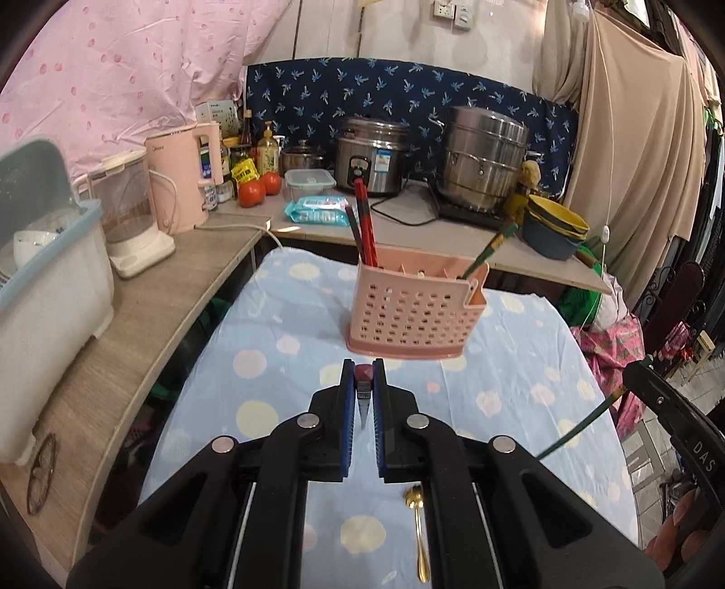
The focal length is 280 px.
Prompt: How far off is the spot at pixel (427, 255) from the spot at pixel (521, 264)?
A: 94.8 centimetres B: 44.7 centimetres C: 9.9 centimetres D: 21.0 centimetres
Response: B

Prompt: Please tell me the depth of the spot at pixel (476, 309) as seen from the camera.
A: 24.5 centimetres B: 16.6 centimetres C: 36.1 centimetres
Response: C

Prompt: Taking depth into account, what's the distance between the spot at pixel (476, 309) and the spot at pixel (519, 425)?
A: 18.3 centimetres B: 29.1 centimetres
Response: A

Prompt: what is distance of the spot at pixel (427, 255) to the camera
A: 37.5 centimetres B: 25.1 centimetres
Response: A

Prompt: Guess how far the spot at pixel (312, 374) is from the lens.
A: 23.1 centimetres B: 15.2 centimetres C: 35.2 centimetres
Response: C

